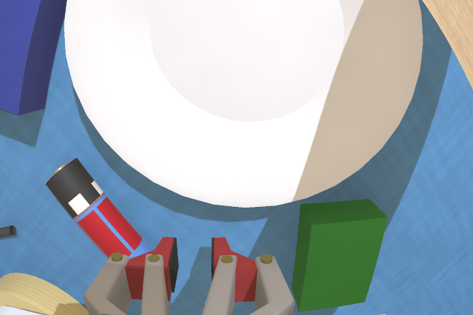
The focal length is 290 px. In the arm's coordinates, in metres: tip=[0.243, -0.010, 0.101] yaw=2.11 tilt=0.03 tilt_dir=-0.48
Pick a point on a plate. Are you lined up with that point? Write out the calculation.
Plate: pixel (244, 78)
Going straight down, the gripper lands at: (198, 229)
Offset right in the image: about 0.022 m
Offset up in the image: about 0.075 m
Image right, in the arm's axes = (cos(yaw), sin(yaw)) = (cos(2.11), sin(2.11)) = (-0.513, 0.858)
Image up, in the arm's axes = (-sin(yaw), cos(yaw)) = (-0.858, -0.513)
Move = offset right * image right + offset up * image up = 0.022 * (-0.513, 0.858) + 0.075 * (-0.858, -0.513) = (-0.076, -0.020) m
New position = tip + move = (0.243, -0.010) + (-0.076, -0.020) = (0.167, -0.030) m
Length of the move = sqrt((-0.076)^2 + (-0.020)^2) = 0.079 m
Lined up (within 0.02 m)? 0.079 >= 0.02, so no
